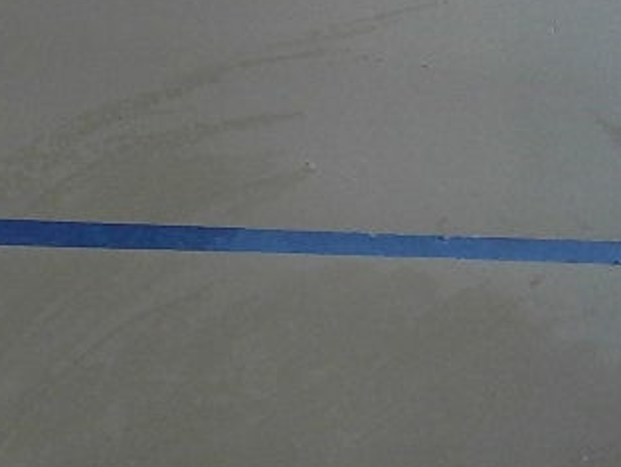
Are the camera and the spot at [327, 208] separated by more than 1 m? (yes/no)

No

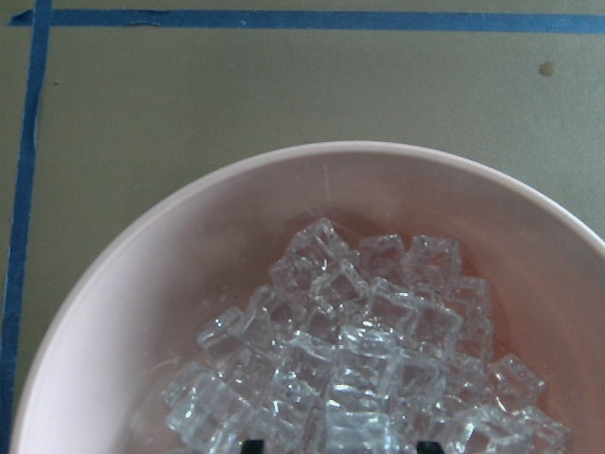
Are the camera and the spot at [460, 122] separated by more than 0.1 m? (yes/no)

Yes

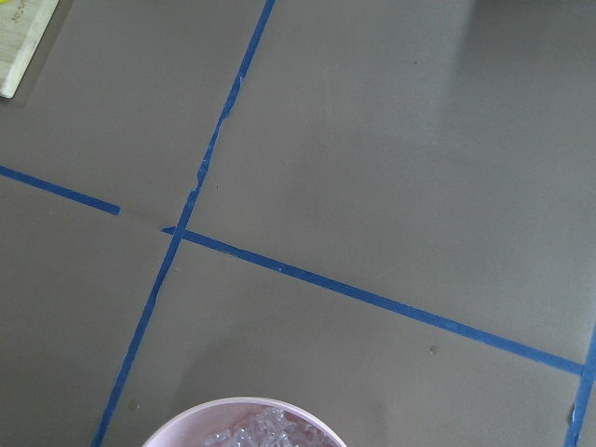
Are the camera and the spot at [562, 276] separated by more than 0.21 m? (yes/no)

Yes

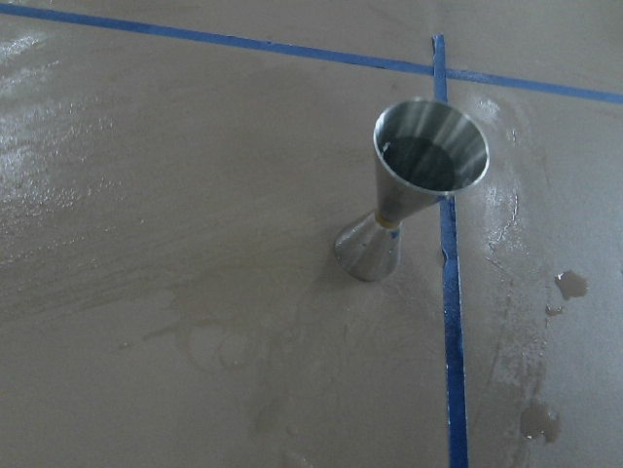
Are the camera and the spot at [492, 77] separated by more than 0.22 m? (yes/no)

Yes

